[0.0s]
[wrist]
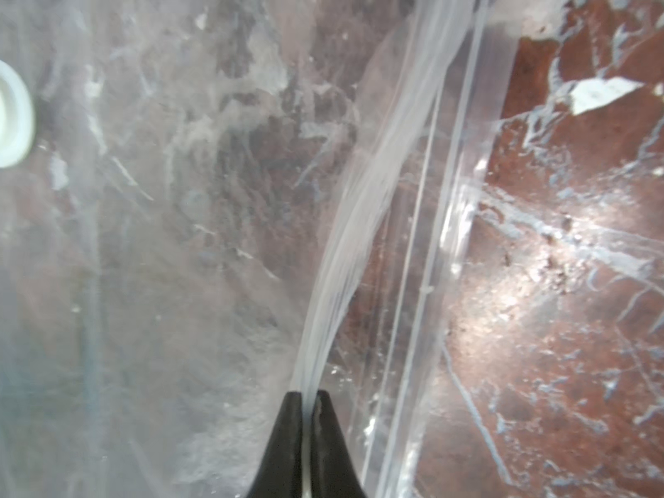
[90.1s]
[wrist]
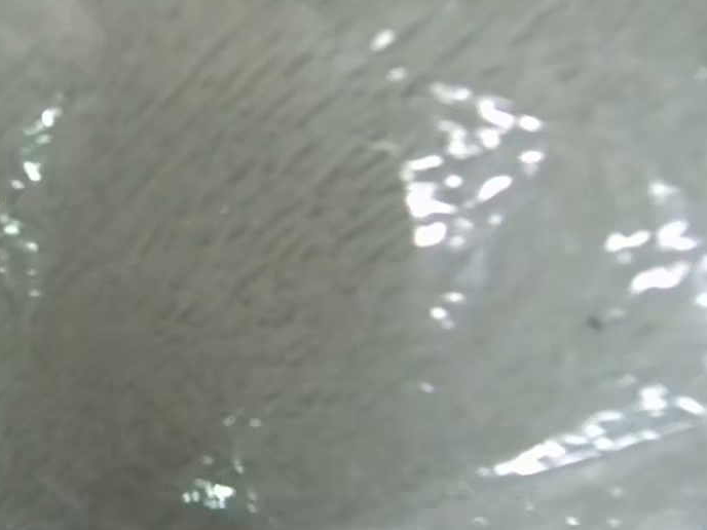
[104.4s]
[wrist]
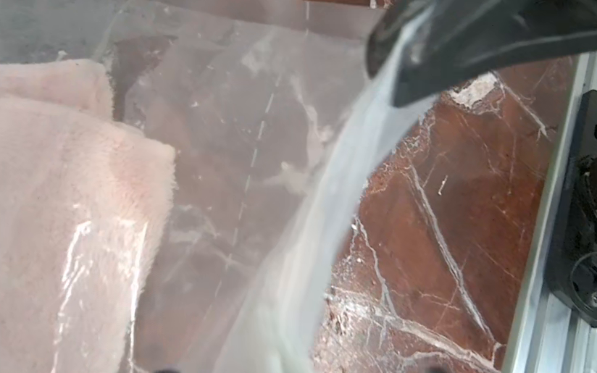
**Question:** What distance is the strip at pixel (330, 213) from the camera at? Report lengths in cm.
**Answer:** 9.4 centimetres

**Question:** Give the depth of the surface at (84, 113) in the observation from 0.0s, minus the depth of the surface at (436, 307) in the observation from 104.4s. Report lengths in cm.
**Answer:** -19.4 centimetres

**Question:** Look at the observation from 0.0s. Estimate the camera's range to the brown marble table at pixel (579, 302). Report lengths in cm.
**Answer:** 10.4 centimetres

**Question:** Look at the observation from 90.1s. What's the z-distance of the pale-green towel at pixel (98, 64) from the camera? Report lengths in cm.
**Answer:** 5.9 centimetres

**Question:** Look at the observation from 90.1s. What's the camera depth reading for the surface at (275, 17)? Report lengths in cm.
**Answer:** 6.2 centimetres

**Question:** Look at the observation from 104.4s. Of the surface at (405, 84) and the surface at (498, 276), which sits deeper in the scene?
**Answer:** the surface at (498, 276)

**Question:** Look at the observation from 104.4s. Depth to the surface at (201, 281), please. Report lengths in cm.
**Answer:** 27.0 centimetres

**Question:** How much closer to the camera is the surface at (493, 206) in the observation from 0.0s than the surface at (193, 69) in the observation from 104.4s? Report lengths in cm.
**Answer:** 19.3 centimetres

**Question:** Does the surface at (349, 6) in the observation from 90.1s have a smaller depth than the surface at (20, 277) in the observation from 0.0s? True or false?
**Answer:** true

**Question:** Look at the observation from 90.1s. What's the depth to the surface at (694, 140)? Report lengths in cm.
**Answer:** 8.1 centimetres

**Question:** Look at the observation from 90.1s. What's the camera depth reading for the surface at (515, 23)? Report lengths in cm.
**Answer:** 6.9 centimetres

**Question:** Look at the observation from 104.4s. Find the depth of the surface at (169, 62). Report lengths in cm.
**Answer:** 29.1 centimetres

